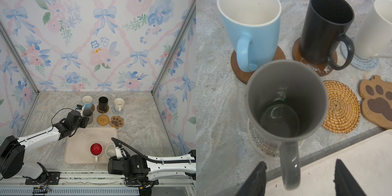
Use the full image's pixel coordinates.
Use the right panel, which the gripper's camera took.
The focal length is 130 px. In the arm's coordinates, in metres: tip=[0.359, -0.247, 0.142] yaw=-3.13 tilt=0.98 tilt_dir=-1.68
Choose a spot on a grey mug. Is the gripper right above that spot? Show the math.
Grey mug: pixel (286, 103)
Going straight down, the gripper lands at: (292, 169)
Offset right in the image ~ 0.000 m
Offset up in the image ~ 0.095 m
Image right, in the arm's axes = (cos(yaw), sin(yaw)) = (cos(-3.13), sin(-3.13)) = (-1.000, -0.012)
Image up, in the arm's axes = (-sin(yaw), cos(yaw)) = (0.012, -1.000)
Move = offset right * image right + offset up * image up = 0.000 * (-1.000, -0.012) + 0.095 * (0.012, -1.000) = (0.001, -0.095) m
Goal = tip + move = (0.359, -0.247) + (0.001, -0.095) = (0.360, -0.342) m
Length of the move = sqrt(0.001**2 + (-0.095)**2) = 0.095 m
Lined up (within 0.02 m)? 0.095 >= 0.02, so no
